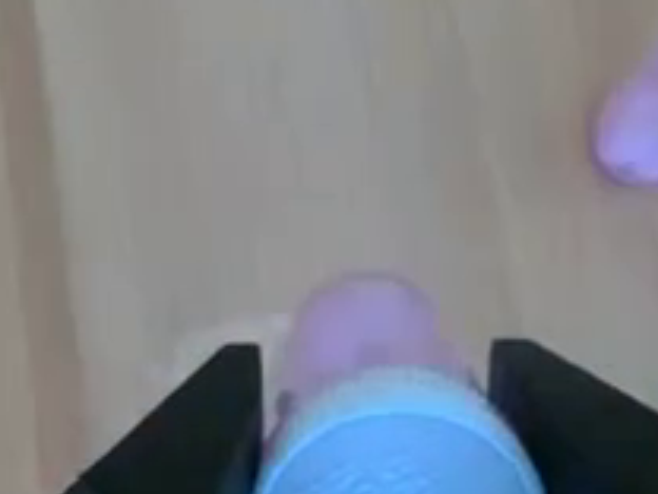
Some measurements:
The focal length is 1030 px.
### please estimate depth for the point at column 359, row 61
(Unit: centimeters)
The point at column 359, row 61 lies at roughly 23.1 centimeters from the camera.

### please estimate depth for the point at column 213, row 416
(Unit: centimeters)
The point at column 213, row 416 lies at roughly 8.4 centimeters from the camera.

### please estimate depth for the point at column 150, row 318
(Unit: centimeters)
The point at column 150, row 318 lies at roughly 21.3 centimeters from the camera.

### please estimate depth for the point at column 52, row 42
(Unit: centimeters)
The point at column 52, row 42 lies at roughly 22.5 centimeters from the camera.

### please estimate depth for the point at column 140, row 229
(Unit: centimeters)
The point at column 140, row 229 lies at roughly 21.7 centimeters from the camera.

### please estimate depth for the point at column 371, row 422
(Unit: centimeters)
The point at column 371, row 422 lies at roughly 8.3 centimeters from the camera.

